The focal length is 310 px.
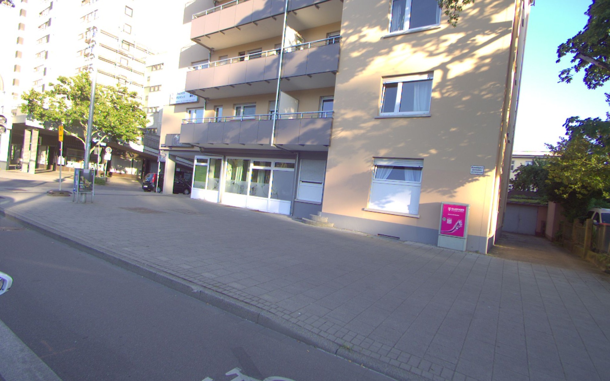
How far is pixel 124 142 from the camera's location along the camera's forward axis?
3106 centimetres

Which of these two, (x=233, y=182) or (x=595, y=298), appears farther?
(x=233, y=182)

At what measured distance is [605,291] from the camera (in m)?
6.27

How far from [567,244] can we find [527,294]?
13.1 m

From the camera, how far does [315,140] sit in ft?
40.3

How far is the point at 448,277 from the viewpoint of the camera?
20.7 feet

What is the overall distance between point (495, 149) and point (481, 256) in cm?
298

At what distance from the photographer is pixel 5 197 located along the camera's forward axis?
465 inches

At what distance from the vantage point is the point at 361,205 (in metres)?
11.3

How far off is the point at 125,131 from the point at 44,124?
814cm

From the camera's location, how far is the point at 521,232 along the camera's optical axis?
2498cm

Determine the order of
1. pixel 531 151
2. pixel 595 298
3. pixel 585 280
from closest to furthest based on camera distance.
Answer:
1. pixel 595 298
2. pixel 585 280
3. pixel 531 151

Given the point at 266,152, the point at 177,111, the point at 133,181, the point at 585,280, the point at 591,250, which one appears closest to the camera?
the point at 585,280

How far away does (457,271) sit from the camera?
683 cm

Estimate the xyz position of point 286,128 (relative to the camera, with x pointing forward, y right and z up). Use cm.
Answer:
(1314, -85, 284)

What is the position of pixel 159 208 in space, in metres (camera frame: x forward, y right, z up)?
(12.76, -5.97, -0.37)

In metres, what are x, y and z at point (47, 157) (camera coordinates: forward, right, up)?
(42.62, -35.21, 5.50)

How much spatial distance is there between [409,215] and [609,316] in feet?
18.6

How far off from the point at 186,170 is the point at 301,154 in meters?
37.9

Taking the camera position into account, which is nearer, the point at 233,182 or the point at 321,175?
the point at 321,175

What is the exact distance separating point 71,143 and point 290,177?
134 feet

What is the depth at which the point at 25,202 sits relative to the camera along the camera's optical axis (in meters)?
11.0

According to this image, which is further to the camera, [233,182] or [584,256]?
[233,182]
